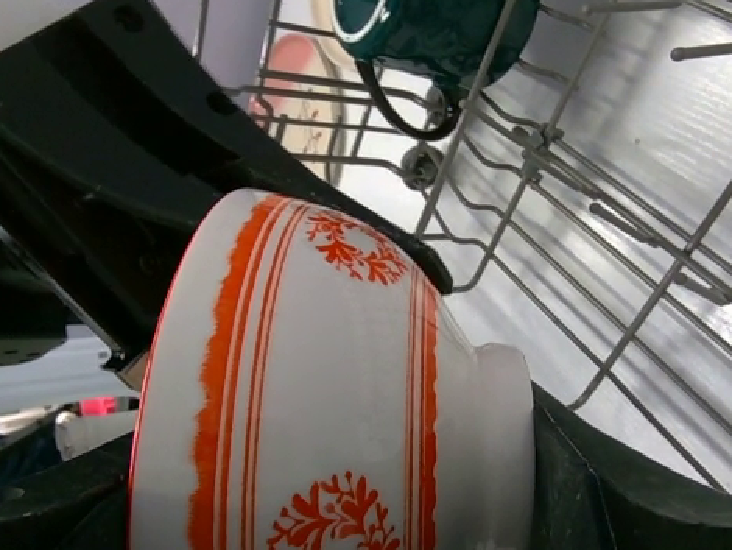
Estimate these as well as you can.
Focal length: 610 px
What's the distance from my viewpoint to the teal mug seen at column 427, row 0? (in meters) Depth: 0.302 meters.
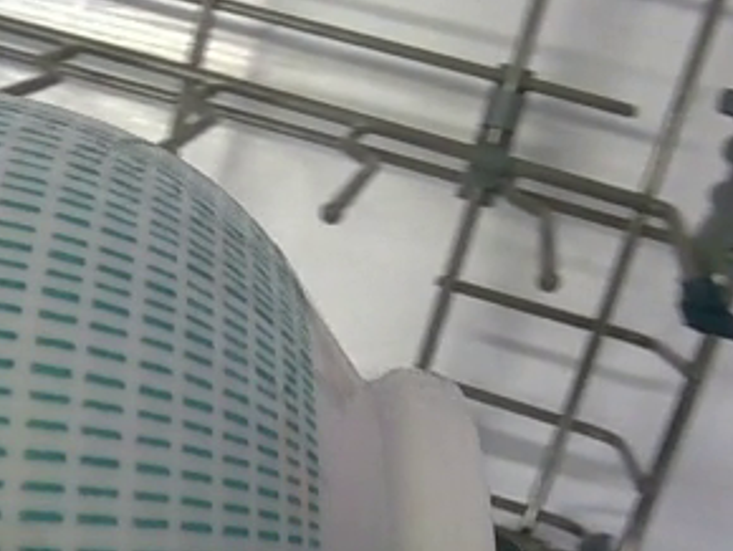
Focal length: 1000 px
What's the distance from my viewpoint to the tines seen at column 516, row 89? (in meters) Depth: 0.288 meters.
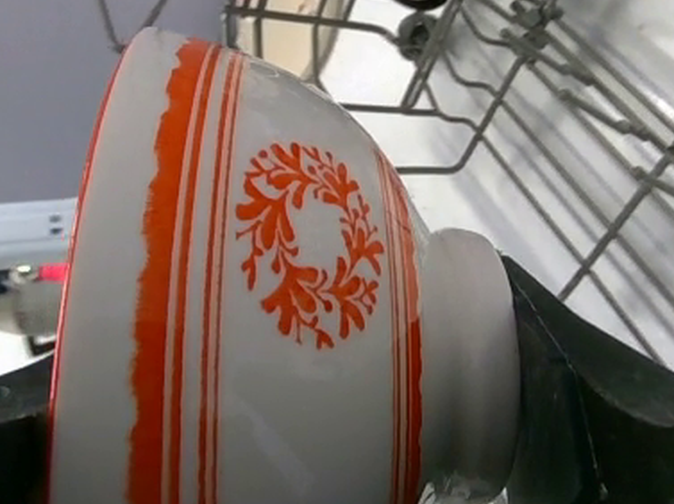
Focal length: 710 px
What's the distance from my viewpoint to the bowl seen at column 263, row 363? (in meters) Depth: 0.079 meters.
